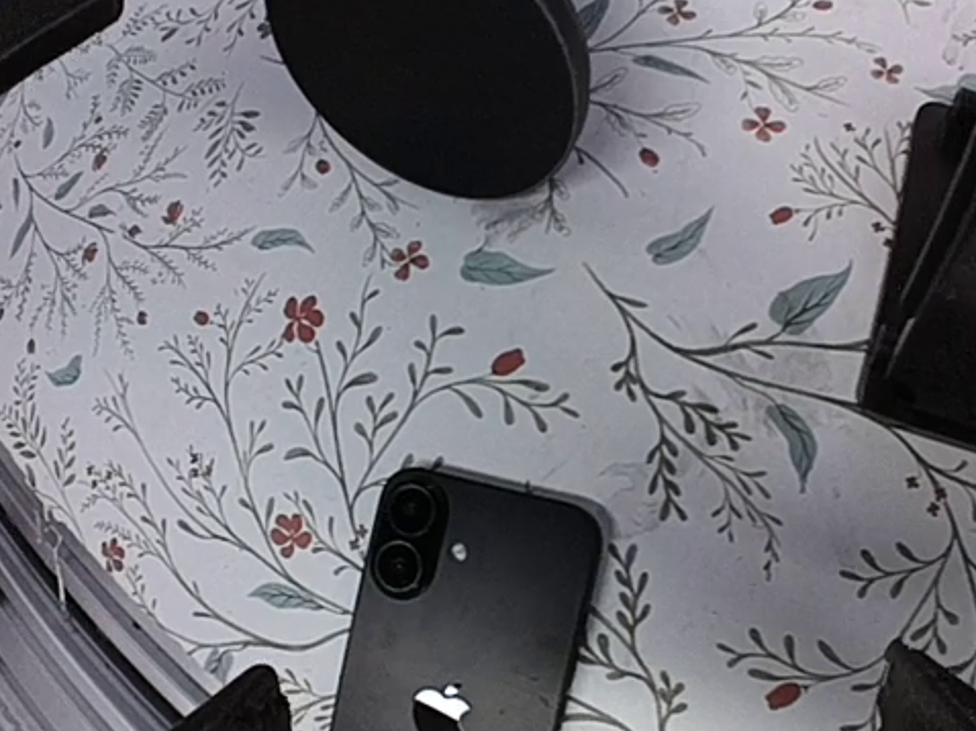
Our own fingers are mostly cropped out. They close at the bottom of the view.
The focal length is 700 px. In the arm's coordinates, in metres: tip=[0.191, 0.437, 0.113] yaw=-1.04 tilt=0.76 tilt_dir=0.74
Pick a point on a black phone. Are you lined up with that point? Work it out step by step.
Black phone: at (480, 568)
Spot straight below the gripper: (654, 633)
Gap right in the image ≈ -0.050 m
Gap up in the image ≈ 0.020 m
Image right, in the arm's axes = (cos(yaw), sin(yaw)) = (cos(-1.04), sin(-1.04)) = (0.506, -0.862)
Image up, in the arm's axes = (-sin(yaw), cos(yaw)) = (0.862, 0.506)
Move = gap right * image right + gap up * image up = -0.050 * (0.506, -0.862) + 0.020 * (0.862, 0.506) = (-0.008, 0.053) m
Target = tip + move = (0.191, 0.437) + (-0.008, 0.053) = (0.183, 0.490) m
Distance to move = sqrt((-0.008)^2 + 0.053^2) = 0.054 m
Lined up (within 0.02 m)? 0.054 >= 0.02, so no
